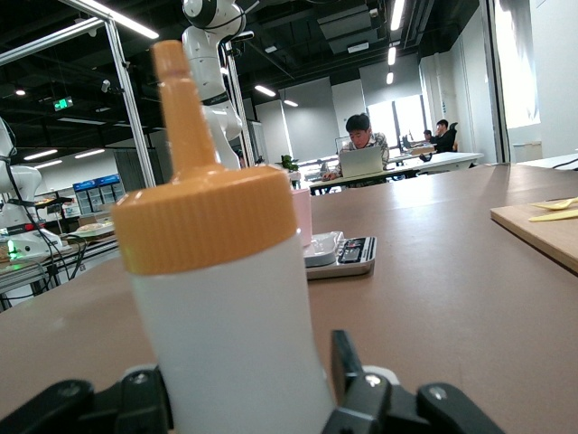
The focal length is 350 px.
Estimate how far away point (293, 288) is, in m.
0.103
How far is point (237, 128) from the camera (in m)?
1.194
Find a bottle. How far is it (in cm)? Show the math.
Pixel: (231, 308)
Edge pixels: (124, 261), (296, 226)
Apparent size = √((296 - 124)² + (261 - 226)²) = 176 px
Real size ≈ 4.8 cm
Depth = focal length · real size / apparent size = 350 · 4.8 / 176 = 9.5 cm
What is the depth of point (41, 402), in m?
0.100
